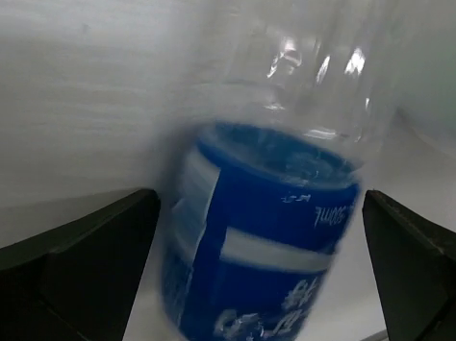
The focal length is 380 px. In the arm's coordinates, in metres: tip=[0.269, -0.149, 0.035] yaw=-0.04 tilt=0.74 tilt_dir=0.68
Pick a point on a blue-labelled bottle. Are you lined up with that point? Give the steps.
Blue-labelled bottle: at (299, 109)
Spot straight below the gripper: (256, 197)
Error right in the image ≈ 0.036 m
Error up in the image ≈ 0.024 m
Image right, in the arm's axes = (cos(yaw), sin(yaw)) = (cos(-0.04), sin(-0.04)) = (0.999, -0.040)
Image up, in the arm's axes = (-sin(yaw), cos(yaw)) = (0.040, 0.999)
Move = error right × image right + error up × image up = 0.036 × (0.999, -0.040) + 0.024 × (0.040, 0.999) = (0.037, 0.023) m
Goal = tip + move = (0.269, -0.149) + (0.037, 0.023) = (0.306, -0.126) m
Distance to move = √(0.037² + 0.023²) = 0.044 m
Lined up (within 0.02 m)? 0.044 ≥ 0.02, so no
